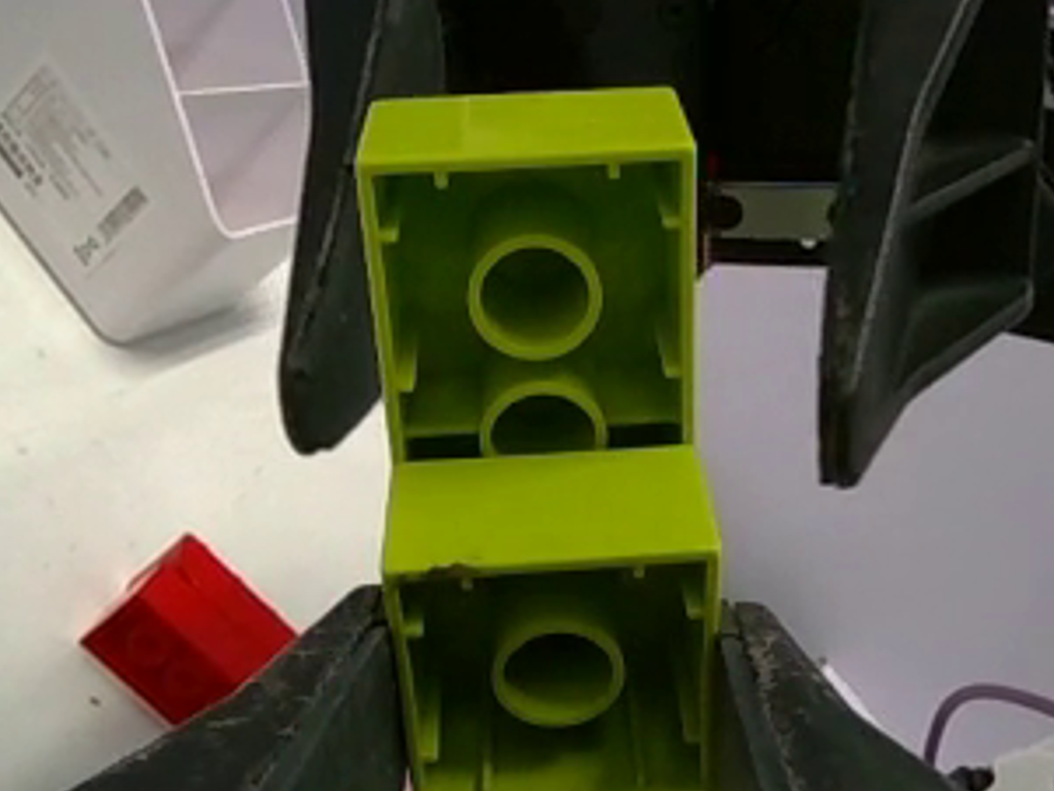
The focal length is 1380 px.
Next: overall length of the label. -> about 6.5cm
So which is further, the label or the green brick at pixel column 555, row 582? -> the label
